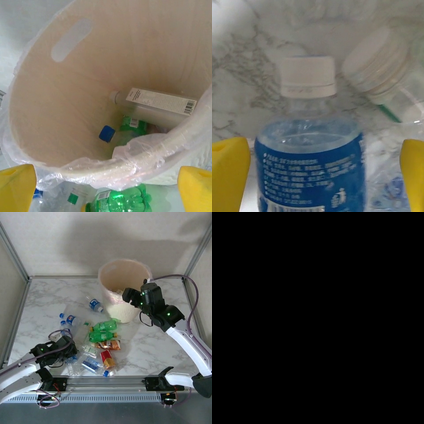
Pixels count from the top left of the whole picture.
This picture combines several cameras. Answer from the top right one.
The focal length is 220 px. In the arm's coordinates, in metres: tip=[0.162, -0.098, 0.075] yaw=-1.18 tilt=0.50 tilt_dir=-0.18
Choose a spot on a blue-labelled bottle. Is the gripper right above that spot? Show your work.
Blue-labelled bottle: at (308, 165)
Going straight down, the gripper lands at: (321, 143)
Gap right in the image ≈ -0.007 m
Gap up in the image ≈ -0.009 m
Image right, in the arm's axes = (cos(yaw), sin(yaw)) = (cos(-1.18), sin(-1.18)) = (0.381, -0.925)
Image up, in the arm's axes = (-sin(yaw), cos(yaw)) = (0.925, 0.381)
Move = gap right × image right + gap up × image up = -0.007 × (0.381, -0.925) + (-0.009) × (0.925, 0.381) = (-0.011, 0.003) m
Target = tip + move = (0.162, -0.098) + (-0.011, 0.003) = (0.151, -0.095) m
Distance to move = √((-0.011)² + 0.003²) = 0.011 m
Lined up (within 0.02 m)? 0.011 < 0.02, so yes
